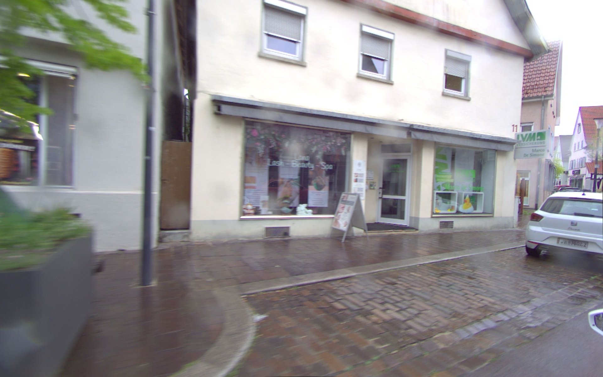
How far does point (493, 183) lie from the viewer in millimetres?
10379

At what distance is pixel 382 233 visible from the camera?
8368 millimetres

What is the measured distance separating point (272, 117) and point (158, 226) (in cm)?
334

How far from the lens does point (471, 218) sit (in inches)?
396

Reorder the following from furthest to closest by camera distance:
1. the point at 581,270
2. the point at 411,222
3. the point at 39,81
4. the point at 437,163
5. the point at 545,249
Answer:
the point at 437,163 → the point at 411,222 → the point at 545,249 → the point at 581,270 → the point at 39,81

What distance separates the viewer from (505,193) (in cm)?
1072

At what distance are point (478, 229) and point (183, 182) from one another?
894cm

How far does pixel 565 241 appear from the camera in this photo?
6.09 metres

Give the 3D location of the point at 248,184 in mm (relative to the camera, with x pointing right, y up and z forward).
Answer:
(-1375, 152, 7676)

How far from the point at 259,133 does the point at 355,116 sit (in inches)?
98.9

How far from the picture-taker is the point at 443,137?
8972mm

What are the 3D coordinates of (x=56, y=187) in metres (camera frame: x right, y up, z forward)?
(-4.10, 0.06, 5.12)

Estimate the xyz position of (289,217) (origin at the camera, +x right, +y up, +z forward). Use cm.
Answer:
(-34, -62, 740)

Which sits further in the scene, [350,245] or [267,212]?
[350,245]

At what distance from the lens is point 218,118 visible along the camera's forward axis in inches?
262

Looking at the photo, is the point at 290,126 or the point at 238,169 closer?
the point at 238,169

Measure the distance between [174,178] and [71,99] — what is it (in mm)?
2166

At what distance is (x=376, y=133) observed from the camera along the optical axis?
8.69m

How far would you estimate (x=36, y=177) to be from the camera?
5123 mm

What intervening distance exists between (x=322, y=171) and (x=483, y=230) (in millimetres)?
6006

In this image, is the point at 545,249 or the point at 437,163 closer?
the point at 545,249

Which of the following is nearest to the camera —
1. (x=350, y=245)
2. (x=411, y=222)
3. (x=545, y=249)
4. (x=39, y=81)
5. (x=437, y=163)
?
(x=39, y=81)

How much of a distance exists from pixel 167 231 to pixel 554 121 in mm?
29558
